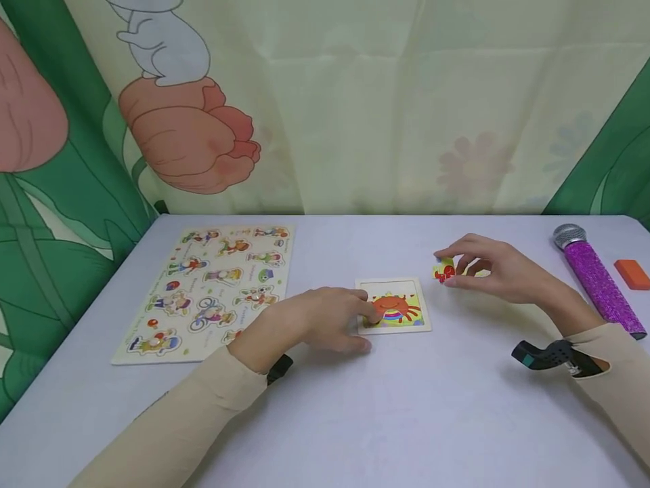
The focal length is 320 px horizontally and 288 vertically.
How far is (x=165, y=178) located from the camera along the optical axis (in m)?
0.640

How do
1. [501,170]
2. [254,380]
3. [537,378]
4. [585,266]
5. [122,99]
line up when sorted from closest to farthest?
1. [254,380]
2. [537,378]
3. [585,266]
4. [122,99]
5. [501,170]

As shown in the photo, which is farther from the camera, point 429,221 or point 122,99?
point 429,221

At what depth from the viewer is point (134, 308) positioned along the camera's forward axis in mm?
535

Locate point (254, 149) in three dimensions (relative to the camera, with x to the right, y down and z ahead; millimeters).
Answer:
(-132, -198, 621)

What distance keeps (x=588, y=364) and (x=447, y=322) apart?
0.578 ft

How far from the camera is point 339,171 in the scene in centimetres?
61.4

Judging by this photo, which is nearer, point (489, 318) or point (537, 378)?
point (537, 378)

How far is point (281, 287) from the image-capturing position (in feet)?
1.770

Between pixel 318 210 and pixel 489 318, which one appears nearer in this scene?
pixel 489 318

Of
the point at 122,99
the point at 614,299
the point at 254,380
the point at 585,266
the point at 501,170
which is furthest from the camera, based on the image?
the point at 501,170

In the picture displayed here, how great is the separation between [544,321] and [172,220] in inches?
28.26

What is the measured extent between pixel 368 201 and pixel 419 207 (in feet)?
0.364

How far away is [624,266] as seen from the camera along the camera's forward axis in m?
0.485

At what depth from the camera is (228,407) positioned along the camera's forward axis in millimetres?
322

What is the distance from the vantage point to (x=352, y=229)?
2.103ft

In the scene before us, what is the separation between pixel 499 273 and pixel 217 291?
0.432m

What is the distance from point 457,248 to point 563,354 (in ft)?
0.612

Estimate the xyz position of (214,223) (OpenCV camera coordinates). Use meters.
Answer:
(-0.225, -0.047, 0.681)

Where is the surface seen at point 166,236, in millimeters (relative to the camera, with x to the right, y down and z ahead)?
(-305, -16, 655)

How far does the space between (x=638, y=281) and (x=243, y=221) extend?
2.350 ft

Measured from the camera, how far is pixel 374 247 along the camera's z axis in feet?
1.948

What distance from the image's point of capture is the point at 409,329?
0.457 meters
